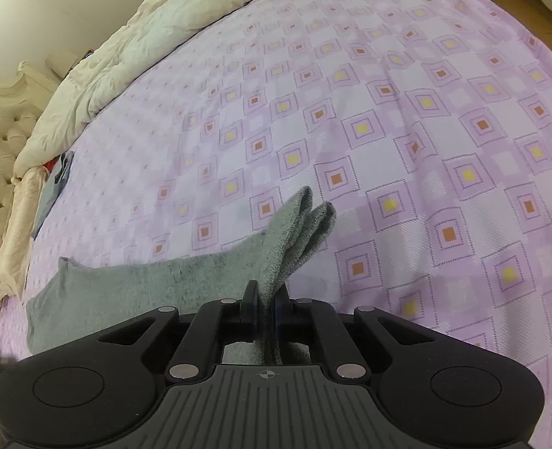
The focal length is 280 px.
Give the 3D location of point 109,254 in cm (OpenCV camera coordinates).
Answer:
(-28.0, 5.1, 41.8)

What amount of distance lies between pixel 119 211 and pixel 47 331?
355 mm

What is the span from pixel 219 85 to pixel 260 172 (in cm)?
22.7

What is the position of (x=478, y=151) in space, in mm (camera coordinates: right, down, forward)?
(169, -60, 185)

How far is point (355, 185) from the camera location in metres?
0.233

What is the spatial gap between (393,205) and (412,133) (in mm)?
72

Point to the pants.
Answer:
(300, 228)

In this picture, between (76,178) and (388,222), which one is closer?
(388,222)

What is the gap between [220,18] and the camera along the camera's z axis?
0.581m

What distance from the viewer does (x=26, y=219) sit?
2.836 ft

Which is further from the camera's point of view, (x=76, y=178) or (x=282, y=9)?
(x=76, y=178)

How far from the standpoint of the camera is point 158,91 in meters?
0.562

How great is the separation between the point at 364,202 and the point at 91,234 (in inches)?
20.54

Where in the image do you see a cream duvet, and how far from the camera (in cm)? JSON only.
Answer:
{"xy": [125, 45], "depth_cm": 78.7}

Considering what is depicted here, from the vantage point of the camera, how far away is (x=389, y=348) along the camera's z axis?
6.4cm

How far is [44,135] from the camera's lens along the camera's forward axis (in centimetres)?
91.7

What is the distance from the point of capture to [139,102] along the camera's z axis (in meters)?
0.602

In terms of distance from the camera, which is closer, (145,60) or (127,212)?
(127,212)

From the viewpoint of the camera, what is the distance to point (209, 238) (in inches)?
11.65
